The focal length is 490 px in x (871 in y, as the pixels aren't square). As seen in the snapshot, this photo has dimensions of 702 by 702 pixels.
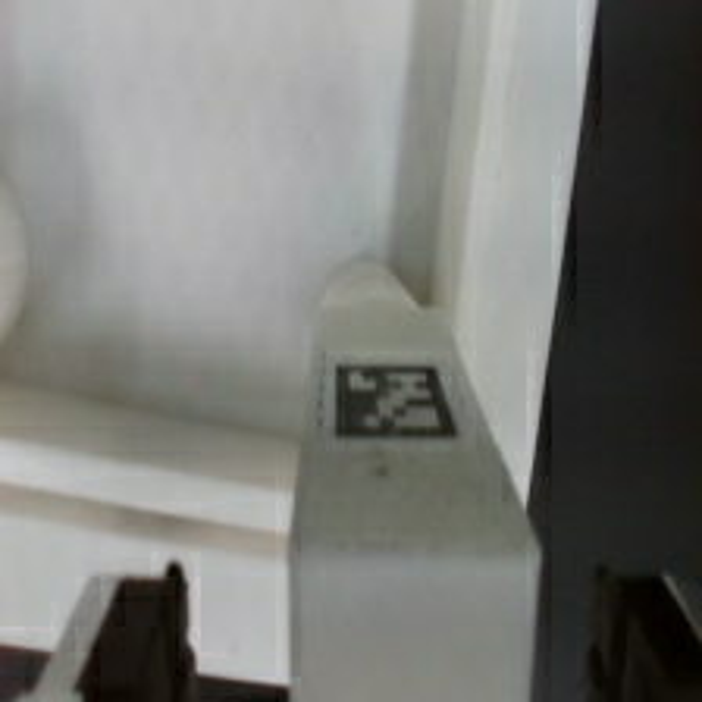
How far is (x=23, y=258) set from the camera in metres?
0.137

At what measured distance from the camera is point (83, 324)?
14.3 centimetres

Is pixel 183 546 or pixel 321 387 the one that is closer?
pixel 321 387

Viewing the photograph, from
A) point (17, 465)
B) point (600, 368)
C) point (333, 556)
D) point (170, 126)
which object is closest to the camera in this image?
point (333, 556)

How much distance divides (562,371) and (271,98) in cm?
10.6

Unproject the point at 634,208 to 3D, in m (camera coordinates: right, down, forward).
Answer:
(0.091, -0.025, 0.162)

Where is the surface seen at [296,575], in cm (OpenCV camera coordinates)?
(-0.7, 1.6, 6.1)

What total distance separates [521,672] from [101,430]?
0.114 m

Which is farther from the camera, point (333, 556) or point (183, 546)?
point (183, 546)

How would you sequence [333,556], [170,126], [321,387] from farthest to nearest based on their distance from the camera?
[170,126], [321,387], [333,556]

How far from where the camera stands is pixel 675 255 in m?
0.165

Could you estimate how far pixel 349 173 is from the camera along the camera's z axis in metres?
0.147

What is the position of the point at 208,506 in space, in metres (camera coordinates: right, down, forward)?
(-0.038, 0.023, 0.127)

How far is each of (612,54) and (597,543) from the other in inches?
3.63

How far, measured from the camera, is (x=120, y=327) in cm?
14.4

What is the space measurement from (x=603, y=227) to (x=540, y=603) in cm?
7.5

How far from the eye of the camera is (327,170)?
5.78 inches

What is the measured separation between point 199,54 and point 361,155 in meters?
0.048

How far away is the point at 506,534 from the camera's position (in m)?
0.064

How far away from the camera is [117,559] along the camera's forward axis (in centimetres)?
12.5

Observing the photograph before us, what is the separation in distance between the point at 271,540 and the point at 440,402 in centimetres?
6.1

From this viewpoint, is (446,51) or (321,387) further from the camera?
(446,51)

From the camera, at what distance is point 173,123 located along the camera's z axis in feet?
0.460
